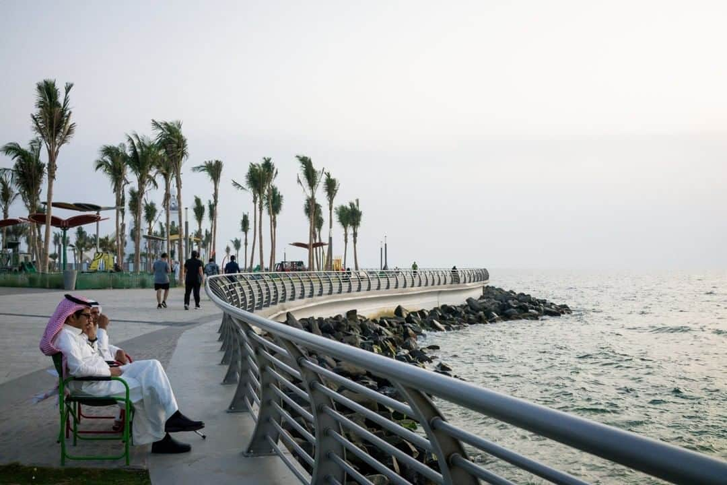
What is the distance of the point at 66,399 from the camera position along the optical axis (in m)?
4.95

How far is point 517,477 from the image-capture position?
31.4ft

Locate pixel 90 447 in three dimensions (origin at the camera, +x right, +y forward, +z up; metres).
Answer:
(-2.19, 5.54, -1.64)

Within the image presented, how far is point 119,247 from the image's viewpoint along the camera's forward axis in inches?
2183

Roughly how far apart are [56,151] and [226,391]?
32.8m

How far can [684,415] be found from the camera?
16.2 metres

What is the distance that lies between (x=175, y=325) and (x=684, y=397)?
1336 centimetres

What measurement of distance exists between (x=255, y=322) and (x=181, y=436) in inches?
59.9

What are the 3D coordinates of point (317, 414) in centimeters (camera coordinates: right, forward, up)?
(-26, 387, -96)

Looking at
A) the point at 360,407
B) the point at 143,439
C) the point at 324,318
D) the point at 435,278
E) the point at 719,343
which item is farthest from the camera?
the point at 435,278

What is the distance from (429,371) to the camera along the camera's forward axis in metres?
2.51

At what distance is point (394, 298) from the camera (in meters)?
37.2

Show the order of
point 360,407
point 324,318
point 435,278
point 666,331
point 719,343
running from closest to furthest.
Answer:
point 360,407
point 324,318
point 719,343
point 666,331
point 435,278

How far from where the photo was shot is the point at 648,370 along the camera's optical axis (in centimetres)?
2330

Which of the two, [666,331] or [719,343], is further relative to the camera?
[666,331]

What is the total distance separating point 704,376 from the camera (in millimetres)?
22234

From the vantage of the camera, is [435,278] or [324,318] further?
[435,278]

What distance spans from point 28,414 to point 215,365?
3434 millimetres

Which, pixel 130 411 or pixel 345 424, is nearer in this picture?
pixel 345 424

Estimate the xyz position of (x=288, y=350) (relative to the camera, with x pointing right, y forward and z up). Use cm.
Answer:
(-44, 409, -64)

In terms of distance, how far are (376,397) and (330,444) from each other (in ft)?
3.60

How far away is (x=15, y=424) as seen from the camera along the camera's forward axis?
6.35 metres

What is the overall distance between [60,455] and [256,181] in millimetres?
58128
